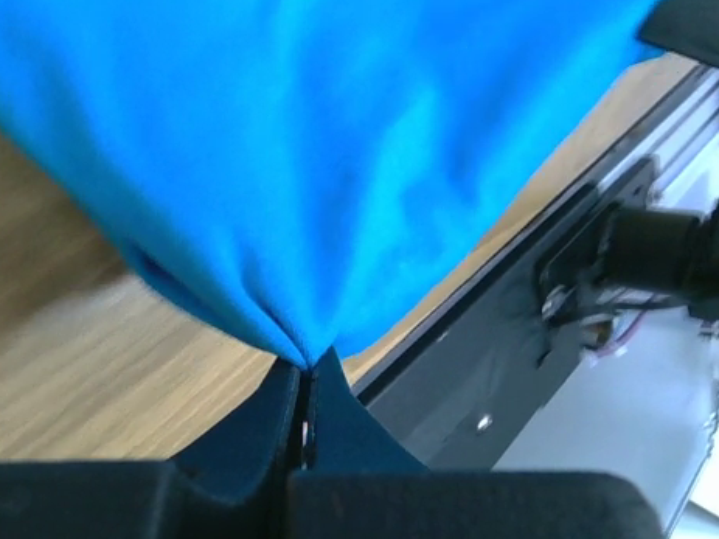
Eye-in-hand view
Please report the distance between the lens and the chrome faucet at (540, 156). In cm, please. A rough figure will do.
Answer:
I can't spot any chrome faucet.
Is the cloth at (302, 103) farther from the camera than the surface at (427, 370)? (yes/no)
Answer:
no
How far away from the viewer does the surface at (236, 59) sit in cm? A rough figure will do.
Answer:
Close to 18 centimeters.
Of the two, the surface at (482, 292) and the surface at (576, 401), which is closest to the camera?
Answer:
The surface at (482, 292) is closest.
